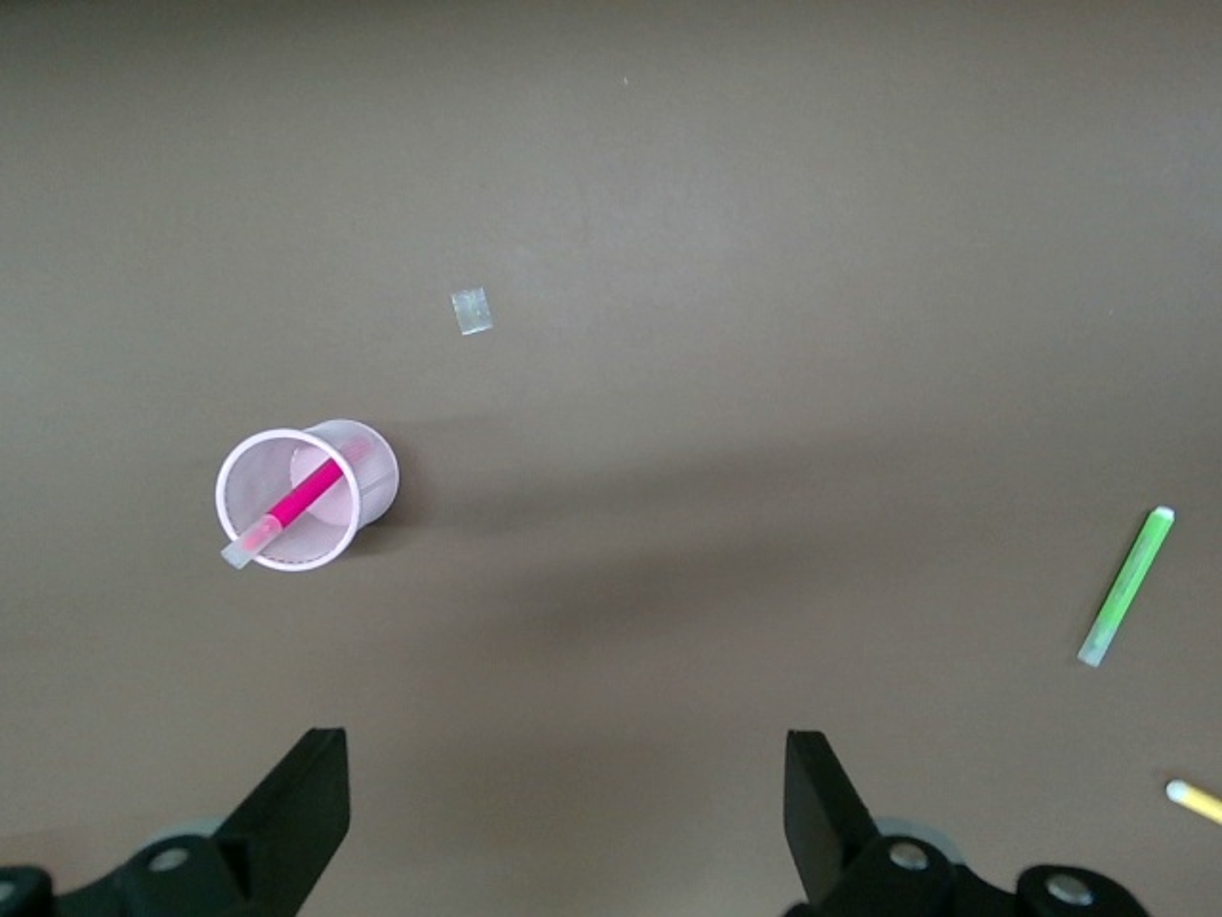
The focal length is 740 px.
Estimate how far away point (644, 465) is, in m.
0.55
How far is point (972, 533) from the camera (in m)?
0.57
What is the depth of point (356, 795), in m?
0.60
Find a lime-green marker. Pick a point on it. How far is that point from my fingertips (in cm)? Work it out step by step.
Where the fingertips would meet: at (570, 746), depth ≈ 16.4 cm
Lime-green marker: at (1152, 535), depth ≈ 55.9 cm
Forward = object depth − fingertip depth = 55.9 − 16.4 = 39.5 cm
Right of the fingertips ≈ 41.8 cm
Down from the fingertips ≈ -1.0 cm
Straight-line distance = √(forward² + right² + down²) = √(39.5² + 41.8² + (-1.0)²) = 57.5 cm
